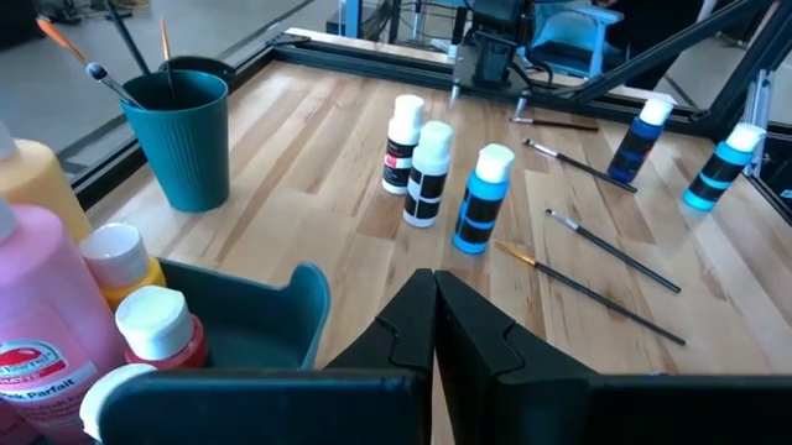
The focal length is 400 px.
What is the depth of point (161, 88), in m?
0.343
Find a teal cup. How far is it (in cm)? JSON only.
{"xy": [180, 136], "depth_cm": 30.8}
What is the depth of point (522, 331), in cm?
7.0
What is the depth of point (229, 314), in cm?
26.8
